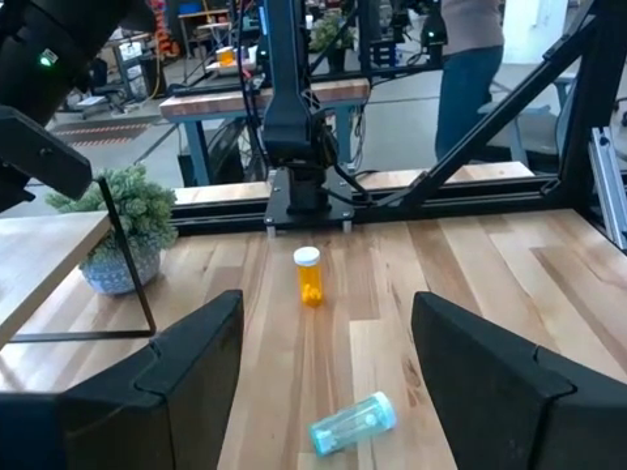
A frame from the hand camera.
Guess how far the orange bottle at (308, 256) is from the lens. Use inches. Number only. 17
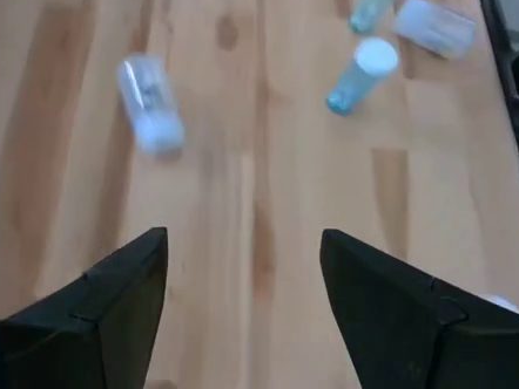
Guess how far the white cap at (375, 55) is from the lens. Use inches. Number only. 10
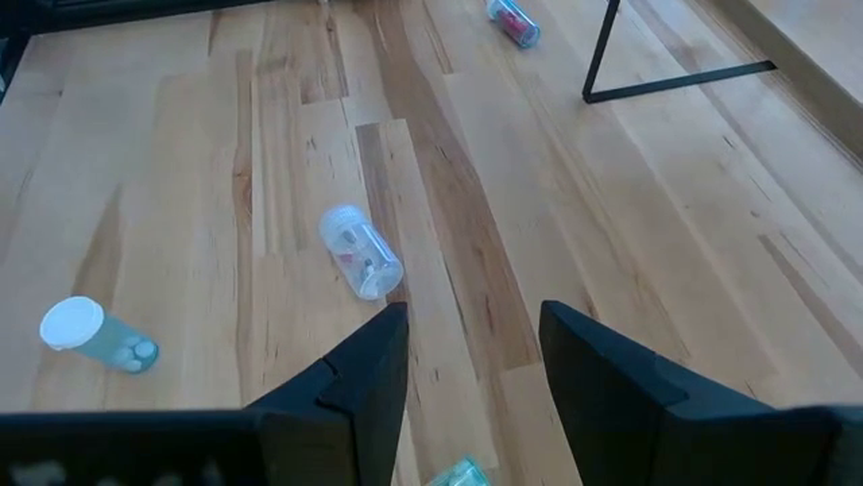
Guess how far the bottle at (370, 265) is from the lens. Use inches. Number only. 11
